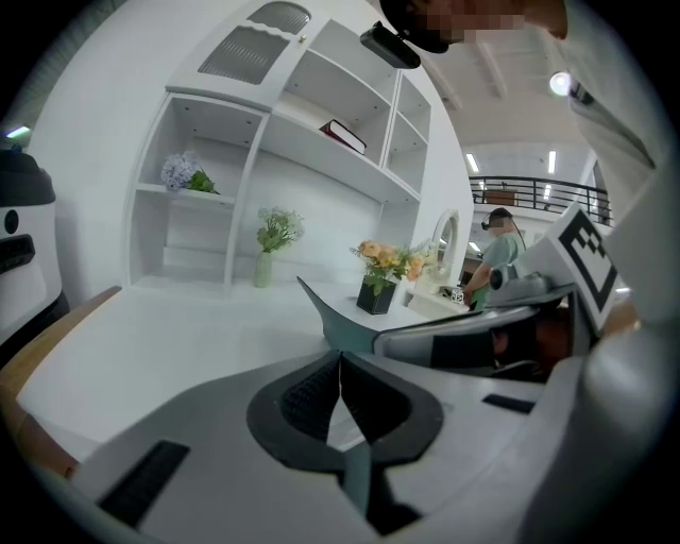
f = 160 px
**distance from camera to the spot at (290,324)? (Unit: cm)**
36.5cm.

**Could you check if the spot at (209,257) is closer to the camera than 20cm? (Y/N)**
N.

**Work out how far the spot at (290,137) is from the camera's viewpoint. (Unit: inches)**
16.0in.

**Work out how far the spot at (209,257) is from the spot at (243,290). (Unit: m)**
0.207m.

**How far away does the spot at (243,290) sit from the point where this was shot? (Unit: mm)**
468mm.

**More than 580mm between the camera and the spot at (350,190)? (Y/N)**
Y.

